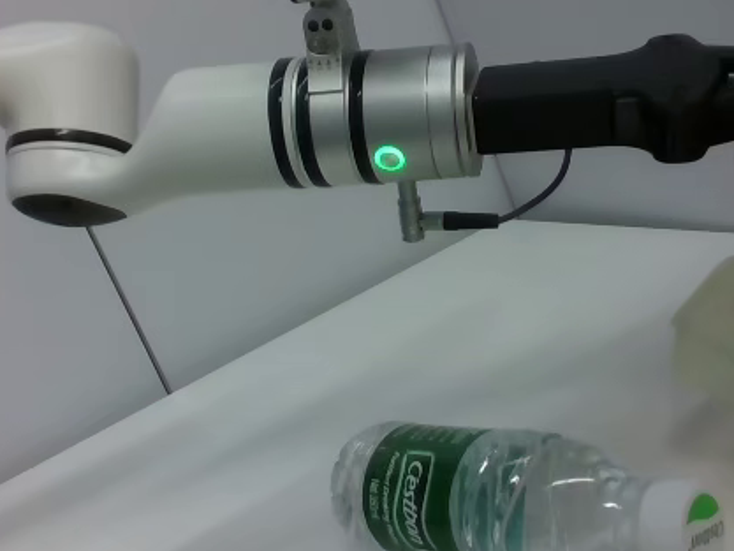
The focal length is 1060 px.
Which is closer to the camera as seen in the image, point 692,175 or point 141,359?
point 692,175

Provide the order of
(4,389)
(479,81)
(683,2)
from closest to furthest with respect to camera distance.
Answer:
(479,81) < (683,2) < (4,389)

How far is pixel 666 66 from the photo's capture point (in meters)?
0.407

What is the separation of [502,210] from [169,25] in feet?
1.163

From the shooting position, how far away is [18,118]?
0.485m

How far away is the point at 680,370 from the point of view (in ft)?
1.495

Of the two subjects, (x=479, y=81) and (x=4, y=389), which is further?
(x=4, y=389)

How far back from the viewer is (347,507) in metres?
0.481

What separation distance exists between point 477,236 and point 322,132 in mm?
560

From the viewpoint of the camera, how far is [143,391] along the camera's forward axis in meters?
0.902

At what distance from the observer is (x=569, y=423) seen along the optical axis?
564 mm

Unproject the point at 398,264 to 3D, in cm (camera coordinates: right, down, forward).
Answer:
(2.9, -1.0, 98.8)

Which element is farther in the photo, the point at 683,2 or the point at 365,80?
the point at 683,2

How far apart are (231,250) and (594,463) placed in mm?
559

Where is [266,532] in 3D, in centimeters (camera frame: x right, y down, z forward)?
(-5.5, 14.0, 58.3)

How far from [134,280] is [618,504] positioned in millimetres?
579

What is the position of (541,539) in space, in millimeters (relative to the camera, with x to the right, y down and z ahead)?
(66, 100, 402)

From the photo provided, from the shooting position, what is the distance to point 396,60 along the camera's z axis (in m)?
0.445

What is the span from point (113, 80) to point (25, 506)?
0.399 metres

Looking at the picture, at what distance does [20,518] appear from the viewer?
29.75 inches

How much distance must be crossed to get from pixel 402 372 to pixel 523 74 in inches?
13.32

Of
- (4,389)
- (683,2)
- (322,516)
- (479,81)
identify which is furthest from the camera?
(4,389)

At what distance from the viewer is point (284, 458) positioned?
2.195ft
